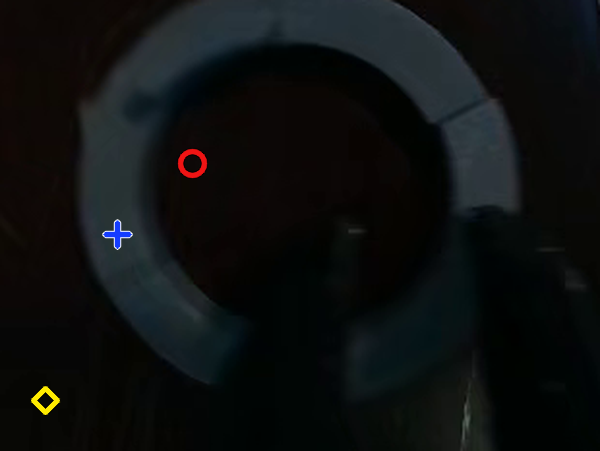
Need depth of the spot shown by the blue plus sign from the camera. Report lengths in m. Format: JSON {"result_m": 0.122}
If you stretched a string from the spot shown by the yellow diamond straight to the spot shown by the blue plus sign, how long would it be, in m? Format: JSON {"result_m": 0.029}
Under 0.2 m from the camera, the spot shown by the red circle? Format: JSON {"result": true}
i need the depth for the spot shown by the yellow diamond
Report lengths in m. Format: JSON {"result_m": 0.129}
